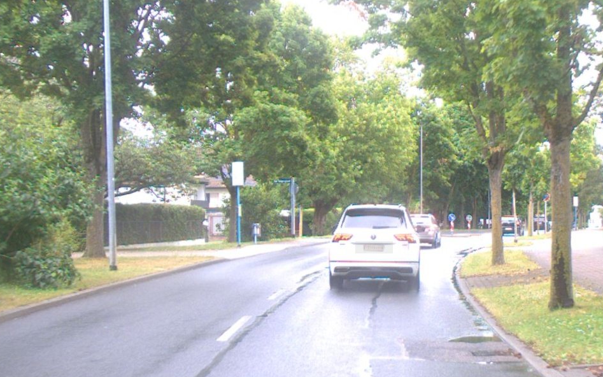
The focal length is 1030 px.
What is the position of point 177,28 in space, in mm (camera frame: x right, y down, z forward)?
(-3476, -4276, 29358)

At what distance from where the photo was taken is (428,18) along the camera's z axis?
26.8 meters

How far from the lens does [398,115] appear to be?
77073 millimetres

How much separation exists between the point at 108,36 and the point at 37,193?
5.47 m

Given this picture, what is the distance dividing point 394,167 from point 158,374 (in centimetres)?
6740

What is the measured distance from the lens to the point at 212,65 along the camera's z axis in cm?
2833

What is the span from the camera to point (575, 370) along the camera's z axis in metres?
10.0

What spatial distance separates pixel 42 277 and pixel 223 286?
445 cm

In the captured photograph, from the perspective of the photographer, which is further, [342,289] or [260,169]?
[260,169]

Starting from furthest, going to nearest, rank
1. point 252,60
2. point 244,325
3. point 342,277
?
point 252,60 > point 342,277 > point 244,325

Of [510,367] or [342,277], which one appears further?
[342,277]

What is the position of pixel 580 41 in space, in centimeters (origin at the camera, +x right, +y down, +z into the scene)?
(347, -175, 1263)

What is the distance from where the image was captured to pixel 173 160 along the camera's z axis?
41.2 meters

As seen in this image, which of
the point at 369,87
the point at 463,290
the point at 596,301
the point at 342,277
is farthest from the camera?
the point at 369,87

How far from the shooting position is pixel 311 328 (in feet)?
45.3

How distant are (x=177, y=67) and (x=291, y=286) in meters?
9.07

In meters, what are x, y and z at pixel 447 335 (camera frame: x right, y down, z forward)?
(1.92, 1.84, 13.40)

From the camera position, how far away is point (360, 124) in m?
74.6

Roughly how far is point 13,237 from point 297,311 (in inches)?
238

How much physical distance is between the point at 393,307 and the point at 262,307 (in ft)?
7.47

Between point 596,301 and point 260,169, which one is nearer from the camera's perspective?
point 596,301

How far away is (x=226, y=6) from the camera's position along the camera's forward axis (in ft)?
95.2

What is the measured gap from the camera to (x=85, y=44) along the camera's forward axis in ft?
82.5
